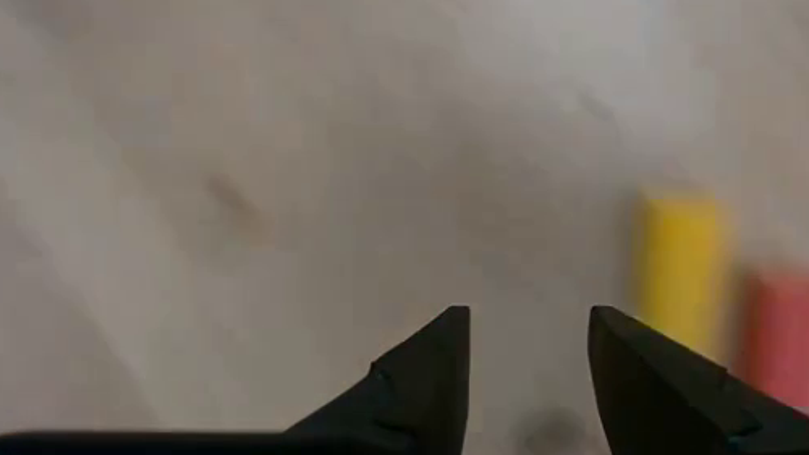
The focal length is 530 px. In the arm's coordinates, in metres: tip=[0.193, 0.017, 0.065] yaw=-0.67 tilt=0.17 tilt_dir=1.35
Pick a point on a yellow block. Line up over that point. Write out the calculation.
Yellow block: at (681, 271)
Spot straight below the gripper: (531, 243)
Offset right in the image ≈ 0.050 m
Offset up in the image ≈ -0.006 m
Image right, in the arm's axes = (cos(yaw), sin(yaw)) = (cos(-0.67), sin(-0.67)) = (0.784, -0.621)
Image up, in the arm's axes = (-sin(yaw), cos(yaw)) = (0.621, 0.784)
Move = offset right · image right + offset up · image up = 0.050 · (0.784, -0.621) + (-0.006) · (0.621, 0.784) = (0.035, -0.036) m
Goal = tip + move = (0.193, 0.017) + (0.035, -0.036) = (0.228, -0.019) m
Length of the move = √(0.035² + (-0.036)²) = 0.050 m
Lined up before the move (within 0.02 m)? 0.050 ≥ 0.02, so no
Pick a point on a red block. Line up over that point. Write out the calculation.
Red block: at (793, 339)
Spot straight below the gripper: (531, 243)
Offset right in the image ≈ 0.090 m
Offset up in the image ≈ -0.030 m
Image right, in the arm's axes = (cos(yaw), sin(yaw)) = (cos(-0.67), sin(-0.67)) = (0.784, -0.621)
Image up, in the arm's axes = (-sin(yaw), cos(yaw)) = (0.621, 0.784)
Move = offset right · image right + offset up · image up = 0.090 · (0.784, -0.621) + (-0.030) · (0.621, 0.784) = (0.052, -0.079) m
Goal = tip + move = (0.193, 0.017) + (0.052, -0.079) = (0.245, -0.062) m
Length of the move = √(0.052² + (-0.079)²) = 0.095 m
Lined up before the move (within 0.02 m)? 0.095 ≥ 0.02, so no
